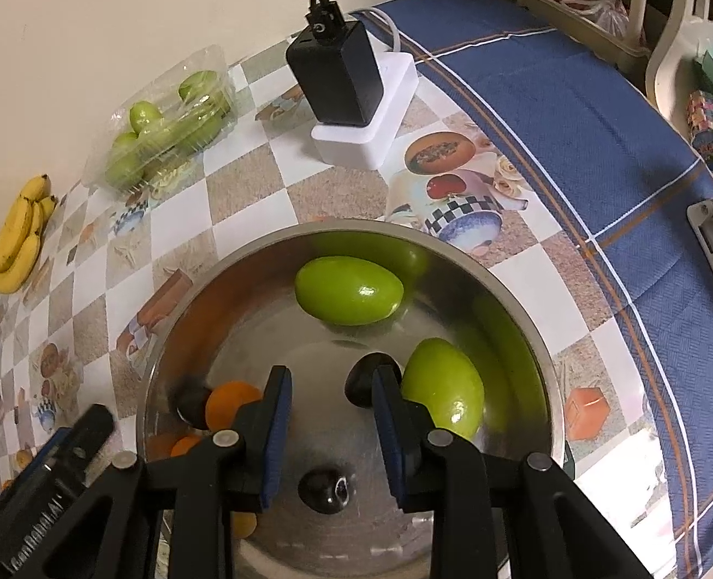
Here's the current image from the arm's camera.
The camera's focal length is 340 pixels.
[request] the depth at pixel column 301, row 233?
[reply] 184 millimetres
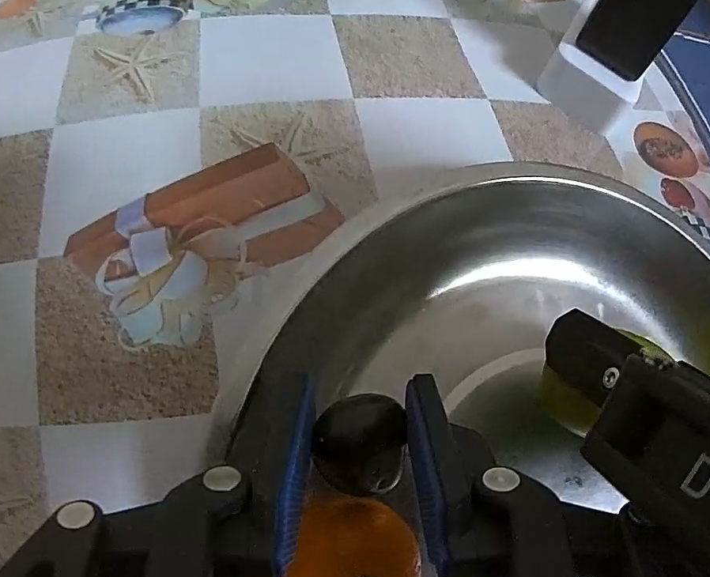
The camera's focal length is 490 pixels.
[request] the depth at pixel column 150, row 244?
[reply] 163 millimetres
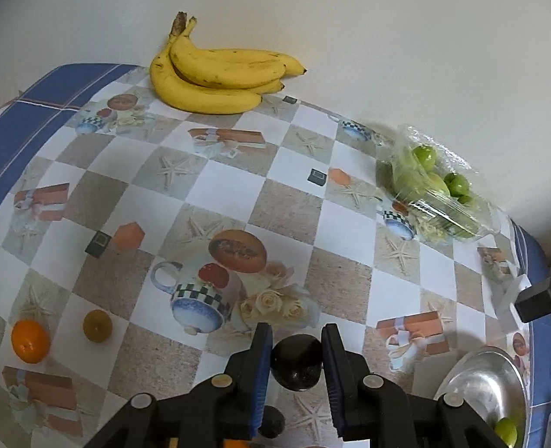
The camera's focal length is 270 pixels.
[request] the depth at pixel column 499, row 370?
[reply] 206 millimetres
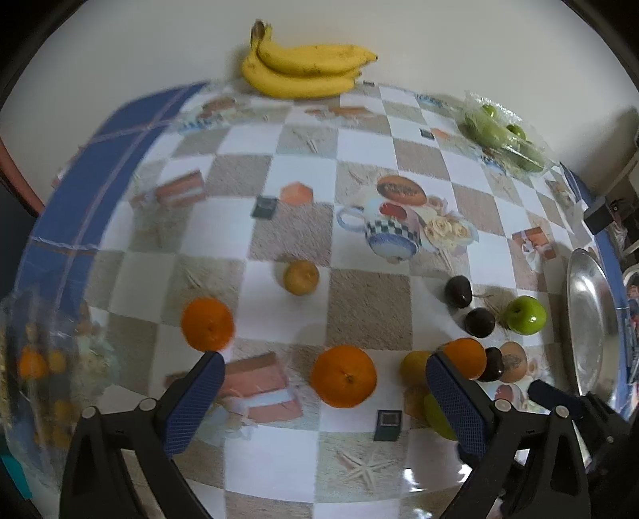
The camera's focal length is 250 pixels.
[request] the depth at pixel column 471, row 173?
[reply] 254 millimetres
